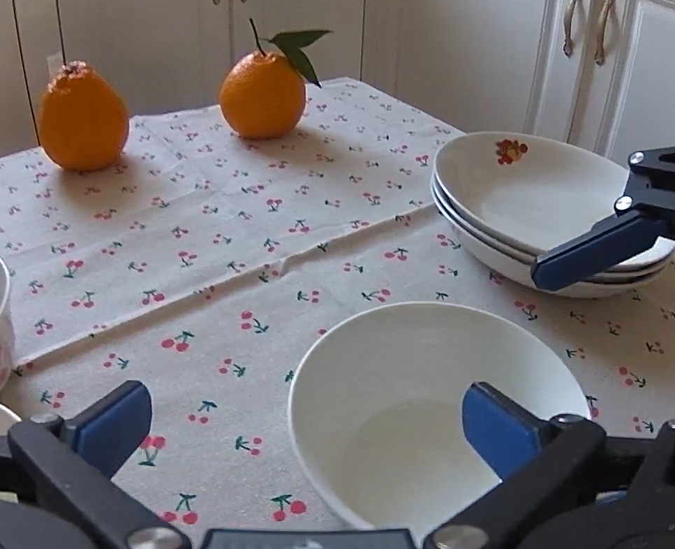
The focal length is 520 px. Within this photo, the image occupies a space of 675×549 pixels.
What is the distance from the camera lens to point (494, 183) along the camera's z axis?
391mm

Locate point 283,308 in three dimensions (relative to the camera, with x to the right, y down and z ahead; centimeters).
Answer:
(-3.0, 1.9, 29.1)

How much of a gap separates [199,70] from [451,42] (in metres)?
0.57

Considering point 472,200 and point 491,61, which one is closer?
point 472,200

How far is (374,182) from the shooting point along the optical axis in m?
0.42

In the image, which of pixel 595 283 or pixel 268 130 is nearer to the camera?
pixel 595 283

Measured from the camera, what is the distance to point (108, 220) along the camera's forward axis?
35.2 centimetres

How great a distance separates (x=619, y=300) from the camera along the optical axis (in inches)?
12.25

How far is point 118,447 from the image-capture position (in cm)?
12.1

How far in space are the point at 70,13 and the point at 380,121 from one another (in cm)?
73.3

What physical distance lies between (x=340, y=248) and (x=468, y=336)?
14.0cm

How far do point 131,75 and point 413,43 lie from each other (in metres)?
0.65

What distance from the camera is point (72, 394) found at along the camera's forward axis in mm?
229

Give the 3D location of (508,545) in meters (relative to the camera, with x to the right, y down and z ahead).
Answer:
(0.024, 0.037, 0.061)

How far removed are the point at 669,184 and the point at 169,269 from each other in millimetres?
275

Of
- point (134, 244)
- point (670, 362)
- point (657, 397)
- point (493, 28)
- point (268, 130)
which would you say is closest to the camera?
point (657, 397)

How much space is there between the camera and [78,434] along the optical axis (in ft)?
0.34

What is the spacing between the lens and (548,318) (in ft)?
0.97

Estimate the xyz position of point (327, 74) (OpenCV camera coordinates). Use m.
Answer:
(-0.021, -0.517, 1.280)

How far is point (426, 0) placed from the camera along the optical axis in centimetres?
104.9

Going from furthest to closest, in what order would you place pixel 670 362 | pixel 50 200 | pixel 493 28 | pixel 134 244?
1. pixel 493 28
2. pixel 50 200
3. pixel 134 244
4. pixel 670 362

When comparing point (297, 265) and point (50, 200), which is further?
point (50, 200)

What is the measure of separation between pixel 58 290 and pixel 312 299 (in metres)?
0.16
